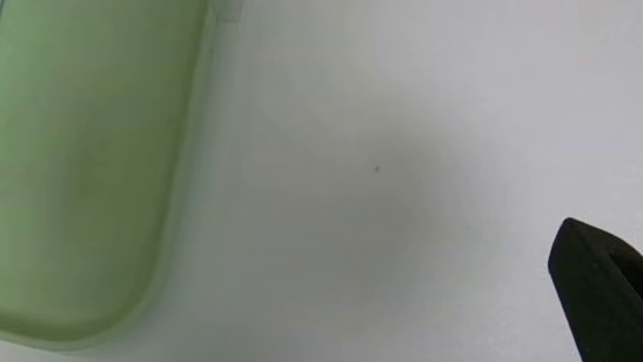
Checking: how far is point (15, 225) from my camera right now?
9.4 inches.
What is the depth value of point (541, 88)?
9.3 inches.
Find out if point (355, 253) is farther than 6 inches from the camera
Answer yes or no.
Yes.
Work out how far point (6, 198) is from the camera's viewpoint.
9.4 inches.
